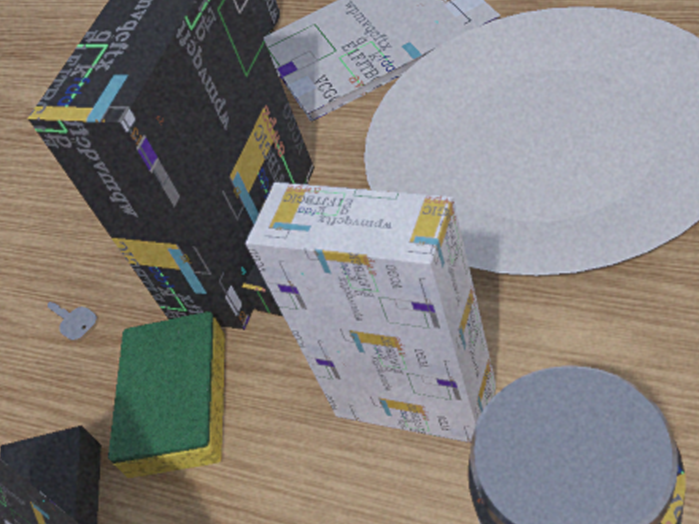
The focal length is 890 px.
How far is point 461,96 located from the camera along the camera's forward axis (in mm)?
704

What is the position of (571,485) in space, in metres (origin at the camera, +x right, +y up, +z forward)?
(0.085, -0.086, 0.347)

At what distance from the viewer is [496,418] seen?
1.218 ft

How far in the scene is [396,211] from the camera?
415 millimetres

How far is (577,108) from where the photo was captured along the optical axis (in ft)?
2.195

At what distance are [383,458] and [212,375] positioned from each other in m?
0.125

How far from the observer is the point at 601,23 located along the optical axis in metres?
0.702

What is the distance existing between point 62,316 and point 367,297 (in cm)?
32.6

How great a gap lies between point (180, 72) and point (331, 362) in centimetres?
18.9

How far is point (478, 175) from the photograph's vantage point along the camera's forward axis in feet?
2.139

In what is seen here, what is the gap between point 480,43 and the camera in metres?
0.724

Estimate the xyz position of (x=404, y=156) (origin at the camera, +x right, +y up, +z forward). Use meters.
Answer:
(0.041, 0.079, 0.671)

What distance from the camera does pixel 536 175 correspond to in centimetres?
63.9
